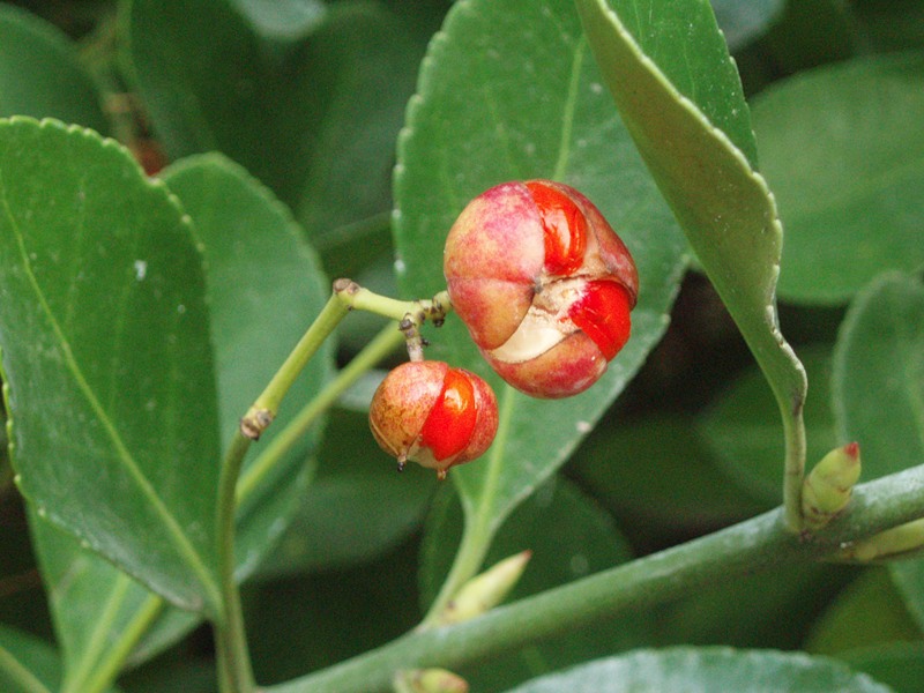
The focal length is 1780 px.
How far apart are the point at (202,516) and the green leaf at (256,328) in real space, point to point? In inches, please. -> 0.6 in.
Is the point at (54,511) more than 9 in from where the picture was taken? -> No.
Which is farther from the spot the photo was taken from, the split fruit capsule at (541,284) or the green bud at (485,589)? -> The green bud.
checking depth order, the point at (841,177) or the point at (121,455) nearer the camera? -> The point at (121,455).
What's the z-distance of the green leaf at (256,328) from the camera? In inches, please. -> 4.3 in.
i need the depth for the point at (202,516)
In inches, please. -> 3.8 in.
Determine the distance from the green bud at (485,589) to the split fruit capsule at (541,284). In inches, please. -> 1.1 in.
